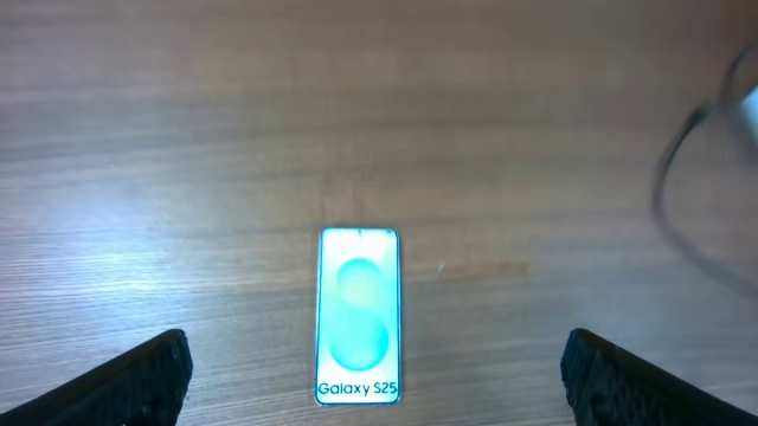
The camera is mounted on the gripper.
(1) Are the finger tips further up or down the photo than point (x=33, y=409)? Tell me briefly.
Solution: In the photo, the finger tips appear further up.
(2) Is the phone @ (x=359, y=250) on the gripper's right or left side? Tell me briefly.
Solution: Left, judging by the image.
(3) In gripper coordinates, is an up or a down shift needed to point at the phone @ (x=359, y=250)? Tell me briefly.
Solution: It's down in the gripper's frame.
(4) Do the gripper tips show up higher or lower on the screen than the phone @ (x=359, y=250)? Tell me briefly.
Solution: In the photo, the gripper tips appear lower than the phone @ (x=359, y=250).
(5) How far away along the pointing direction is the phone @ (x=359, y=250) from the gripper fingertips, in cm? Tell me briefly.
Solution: 22.2 cm or so.
